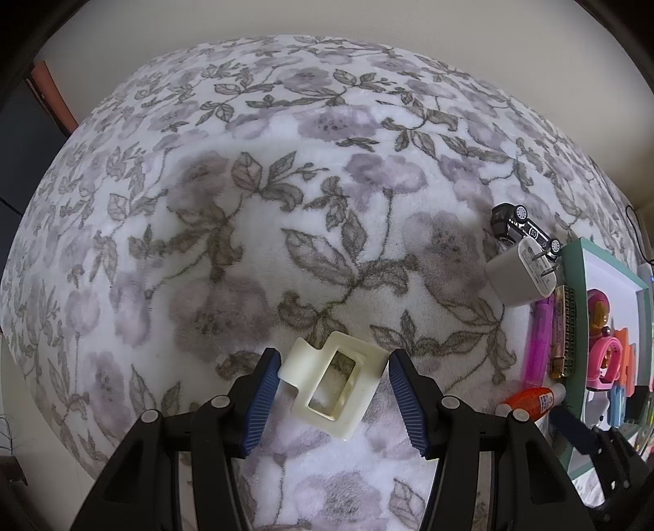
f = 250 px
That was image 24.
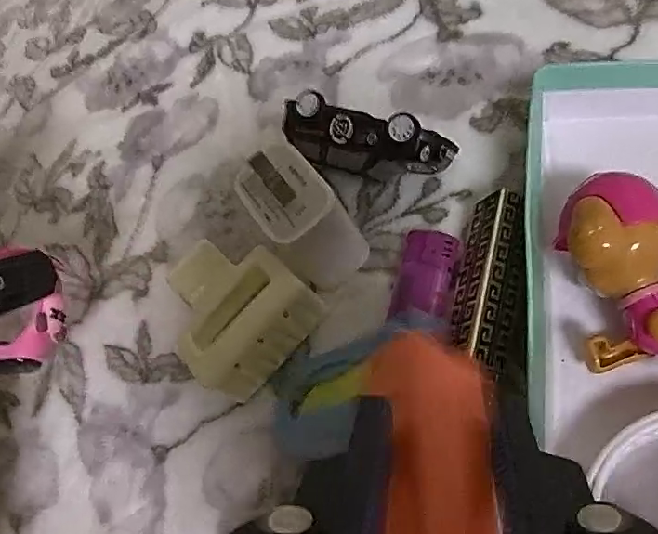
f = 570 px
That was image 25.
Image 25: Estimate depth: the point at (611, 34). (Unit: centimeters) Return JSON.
{"result_cm": 22.5}
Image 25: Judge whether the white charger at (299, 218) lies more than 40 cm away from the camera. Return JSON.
{"result": false}
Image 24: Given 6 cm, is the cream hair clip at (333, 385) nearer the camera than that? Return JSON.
{"result": false}
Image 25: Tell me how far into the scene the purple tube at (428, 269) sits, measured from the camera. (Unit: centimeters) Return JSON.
{"result_cm": 20.2}
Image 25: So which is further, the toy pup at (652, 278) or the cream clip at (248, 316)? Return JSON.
{"result": "cream clip"}
